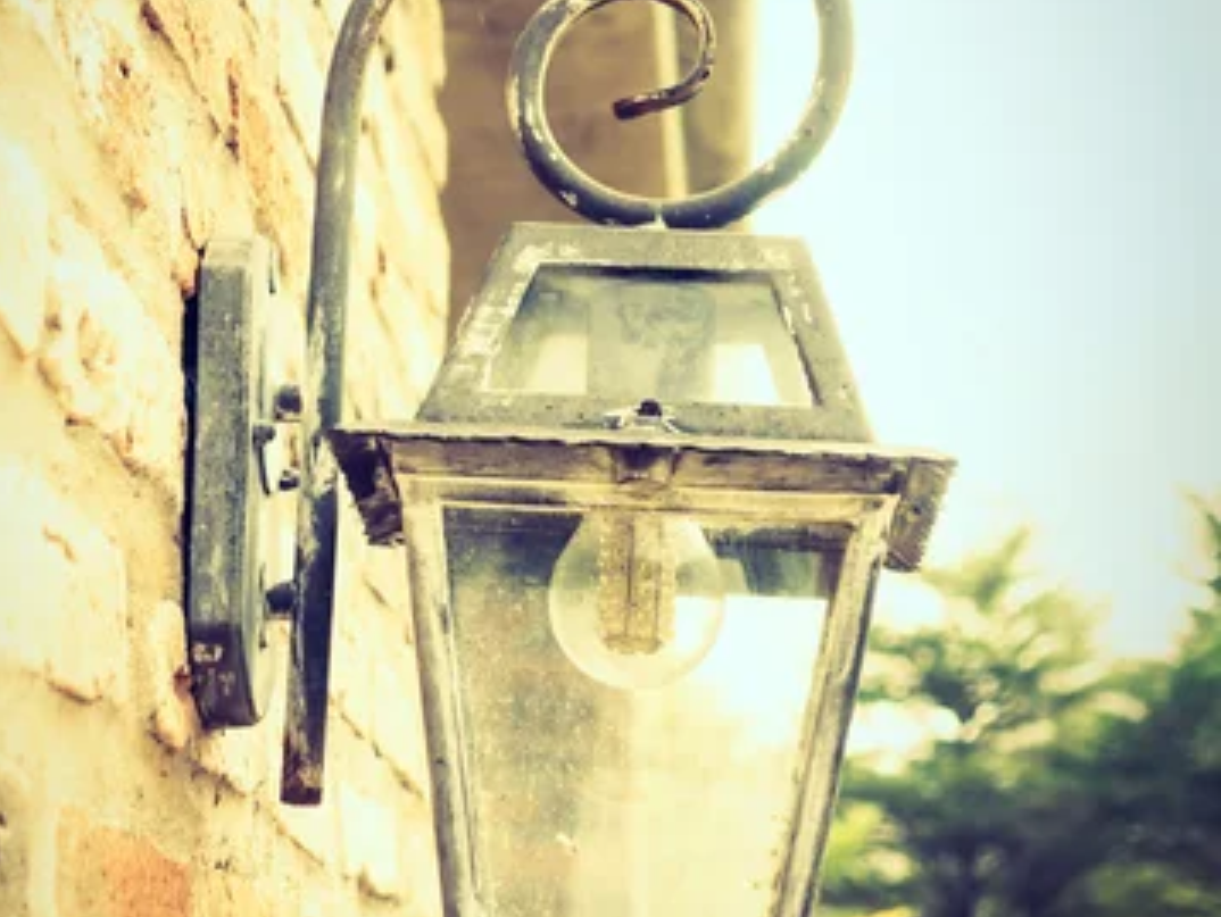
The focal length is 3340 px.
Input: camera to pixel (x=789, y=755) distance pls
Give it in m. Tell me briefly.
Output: 1.31 m from the camera.
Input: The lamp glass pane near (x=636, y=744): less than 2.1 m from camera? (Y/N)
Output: Y
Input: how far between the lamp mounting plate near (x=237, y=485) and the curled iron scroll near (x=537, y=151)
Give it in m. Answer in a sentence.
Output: They're about 0.22 m apart.
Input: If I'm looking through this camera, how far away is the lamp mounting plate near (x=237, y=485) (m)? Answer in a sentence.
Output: The depth is 1.32 m.
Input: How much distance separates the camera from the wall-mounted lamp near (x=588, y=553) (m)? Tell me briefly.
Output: 1.27 m from the camera.
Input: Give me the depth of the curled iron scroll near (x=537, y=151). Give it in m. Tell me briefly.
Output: Approximately 1.44 m.
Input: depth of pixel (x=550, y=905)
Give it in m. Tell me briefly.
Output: Approximately 1.29 m.
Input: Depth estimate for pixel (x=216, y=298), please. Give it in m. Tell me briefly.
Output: Depth: 1.34 m.
